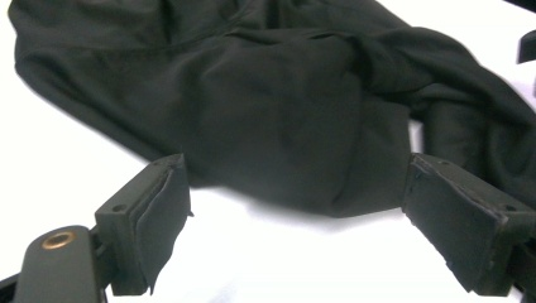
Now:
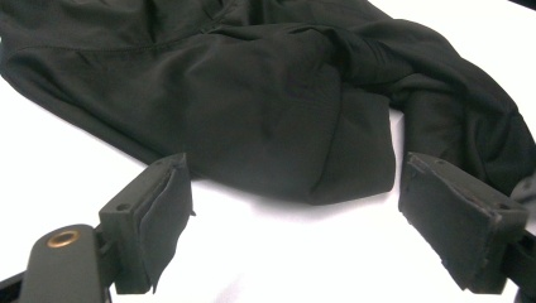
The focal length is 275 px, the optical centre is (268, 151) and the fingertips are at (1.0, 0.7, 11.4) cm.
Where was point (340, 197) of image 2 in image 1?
[361, 210]
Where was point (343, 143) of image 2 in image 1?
[364, 154]
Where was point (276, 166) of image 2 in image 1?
[295, 174]
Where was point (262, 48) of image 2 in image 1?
[281, 53]
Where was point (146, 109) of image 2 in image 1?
[162, 112]
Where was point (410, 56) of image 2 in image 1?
[430, 65]
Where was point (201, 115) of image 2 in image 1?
[218, 120]
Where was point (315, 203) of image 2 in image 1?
[336, 216]
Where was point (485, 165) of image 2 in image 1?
[507, 179]
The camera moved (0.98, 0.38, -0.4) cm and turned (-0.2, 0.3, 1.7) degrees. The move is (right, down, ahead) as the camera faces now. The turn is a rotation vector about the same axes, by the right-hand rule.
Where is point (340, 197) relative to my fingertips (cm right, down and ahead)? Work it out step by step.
Same point in image 1: (361, 210)
Lens distortion: small
Without the rotation = (361, 210) rotated by (0.2, -0.3, -1.7) degrees = (361, 206)
Disparity in x = 361 - 340 = 21 px
Pixels from centre = 361 - 268 = 93 px
Depth = (focal length × move right - pixels from centre × move ahead) / disparity = (275 × 0.98 - 93 × (-0.4)) / 21 = (269.5 - (-37.2)) / 21 = 306.7 / 21 = 14.6 cm
Right of the camera = (x - centre x) × depth / focal length = (340 - 268) × 14.6 / 275 = 3.8 cm
Down from the camera = (y - centre y) × depth / focal length = (197 - 151) × 14.6 / 275 = 2.4 cm
Offset = (right, down, depth) - fingertips = (3.8, 2.4, 14.6) - (1.0, 0.7, 11.4) = (2.8, 1.7, 3.2) cm
Would the fingertips close on that exact spot? no
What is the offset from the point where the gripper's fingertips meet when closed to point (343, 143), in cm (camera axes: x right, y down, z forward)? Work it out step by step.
Same point in image 1: (364, 154)
Lens distortion: small
Without the rotation = (364, 154) rotated by (0.2, -0.3, -1.7) degrees = (362, 150)
Disparity in x = 362 - 343 = 19 px
Pixels from centre = 362 - 268 = 94 px
Depth = (focal length × move right - pixels from centre × move ahead) / disparity = (275 × 0.98 - 94 × (-0.4)) / 19 = (269.5 - (-37.6)) / 19 = 307.1 / 19 = 16.2 cm
Right of the camera = (x - centre x) × depth / focal length = (343 - 268) × 16.2 / 275 = 4.4 cm
Down from the camera = (y - centre y) × depth / focal length = (143 - 151) × 16.2 / 275 = -0.5 cm
Offset = (right, down, depth) - fingertips = (4.4, -0.5, 16.2) - (1.0, 0.7, 11.4) = (3.4, -1.2, 4.8) cm
Would the fingertips close on that exact spot? no
